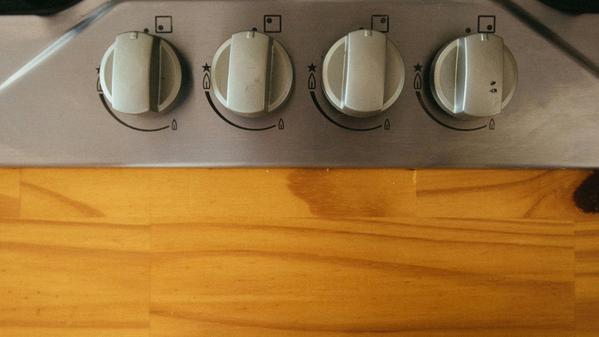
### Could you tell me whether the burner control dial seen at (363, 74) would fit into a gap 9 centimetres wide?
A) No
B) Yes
B)

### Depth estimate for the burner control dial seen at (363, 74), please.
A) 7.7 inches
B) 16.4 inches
A)

